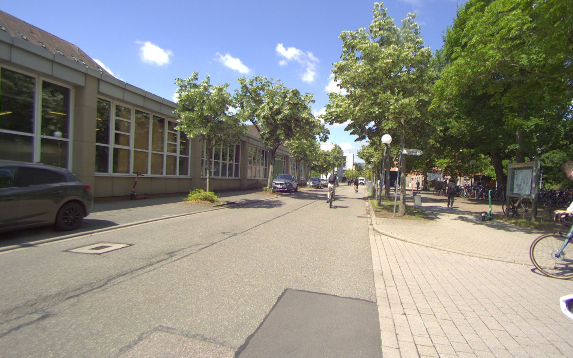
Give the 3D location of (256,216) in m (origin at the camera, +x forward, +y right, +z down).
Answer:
(9.57, -0.97, 1.16)

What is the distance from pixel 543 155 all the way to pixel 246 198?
140 feet

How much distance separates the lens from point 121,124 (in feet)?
44.0

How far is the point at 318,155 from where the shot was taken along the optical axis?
1868 inches

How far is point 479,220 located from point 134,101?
15.2m

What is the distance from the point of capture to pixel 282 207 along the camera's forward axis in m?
12.3

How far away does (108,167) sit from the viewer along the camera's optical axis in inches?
498

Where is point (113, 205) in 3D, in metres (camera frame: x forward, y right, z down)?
(9.99, -5.84, 0.85)

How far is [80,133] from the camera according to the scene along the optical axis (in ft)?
35.7

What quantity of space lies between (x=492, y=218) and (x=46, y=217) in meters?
13.5

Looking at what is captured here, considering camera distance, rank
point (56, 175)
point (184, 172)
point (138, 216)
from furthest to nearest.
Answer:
point (184, 172), point (138, 216), point (56, 175)

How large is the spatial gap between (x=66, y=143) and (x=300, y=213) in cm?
891

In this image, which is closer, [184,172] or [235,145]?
[184,172]

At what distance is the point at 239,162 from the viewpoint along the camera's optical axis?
84.4 feet

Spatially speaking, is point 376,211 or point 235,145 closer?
point 376,211

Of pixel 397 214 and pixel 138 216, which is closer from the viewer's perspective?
pixel 138 216

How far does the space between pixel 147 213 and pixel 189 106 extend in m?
5.48

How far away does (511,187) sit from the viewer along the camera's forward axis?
1138 centimetres

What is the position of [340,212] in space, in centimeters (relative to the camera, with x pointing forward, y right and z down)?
(1188, 216, 131)

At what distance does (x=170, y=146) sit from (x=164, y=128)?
1282mm

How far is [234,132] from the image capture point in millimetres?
14174

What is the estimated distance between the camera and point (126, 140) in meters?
13.6

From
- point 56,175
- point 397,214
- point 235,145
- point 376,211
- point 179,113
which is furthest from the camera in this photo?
point 235,145
